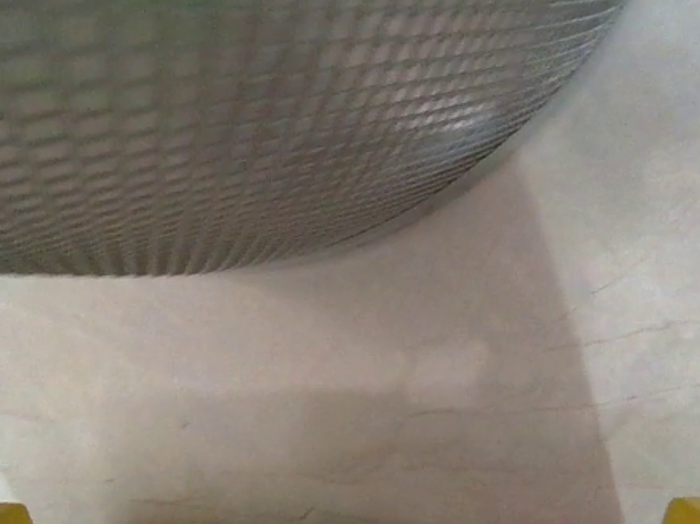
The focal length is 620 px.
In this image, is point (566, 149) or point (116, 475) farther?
point (116, 475)

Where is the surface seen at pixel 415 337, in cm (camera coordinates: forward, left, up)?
(14.7, -1.6, -1.8)

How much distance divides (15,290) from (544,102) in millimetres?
151

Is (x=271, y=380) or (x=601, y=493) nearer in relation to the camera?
(x=601, y=493)

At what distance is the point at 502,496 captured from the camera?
0.139 meters

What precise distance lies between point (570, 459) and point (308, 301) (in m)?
0.071

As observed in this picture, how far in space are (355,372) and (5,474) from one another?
109 mm

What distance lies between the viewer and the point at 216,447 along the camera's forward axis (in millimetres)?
158

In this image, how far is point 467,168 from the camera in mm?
144

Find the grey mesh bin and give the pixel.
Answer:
(233,76)

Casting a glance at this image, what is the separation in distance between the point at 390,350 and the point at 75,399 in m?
0.091

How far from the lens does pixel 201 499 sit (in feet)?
0.516

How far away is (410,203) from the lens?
0.467ft

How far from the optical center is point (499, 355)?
0.142 m

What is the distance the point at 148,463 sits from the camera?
16.2 centimetres

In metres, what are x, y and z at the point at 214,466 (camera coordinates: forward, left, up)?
(0.157, 0.035, -0.053)

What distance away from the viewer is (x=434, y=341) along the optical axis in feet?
0.479
